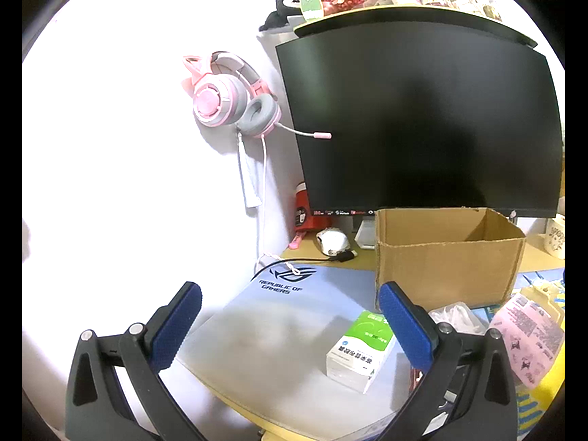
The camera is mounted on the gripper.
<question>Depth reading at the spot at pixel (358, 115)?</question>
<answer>Depth: 0.305m.</answer>
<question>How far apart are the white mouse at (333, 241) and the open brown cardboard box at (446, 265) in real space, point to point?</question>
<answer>My estimate is 0.272m.</answer>
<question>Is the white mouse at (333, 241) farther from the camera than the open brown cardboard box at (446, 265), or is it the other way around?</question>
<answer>The white mouse, by depth.</answer>
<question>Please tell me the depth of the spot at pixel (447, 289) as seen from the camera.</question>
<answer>Roughly 0.192m.</answer>
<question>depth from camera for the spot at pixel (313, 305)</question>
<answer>I'd say 0.301m.</answer>
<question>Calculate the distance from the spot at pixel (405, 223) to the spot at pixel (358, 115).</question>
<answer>About 0.203m apart.</answer>
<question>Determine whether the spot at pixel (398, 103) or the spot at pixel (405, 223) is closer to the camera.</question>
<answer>The spot at pixel (398, 103) is closer.</answer>
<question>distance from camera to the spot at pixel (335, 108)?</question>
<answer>I'd estimate 0.316m.</answer>
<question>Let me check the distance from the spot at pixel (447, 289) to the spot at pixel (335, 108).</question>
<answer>Roughly 0.325m.</answer>
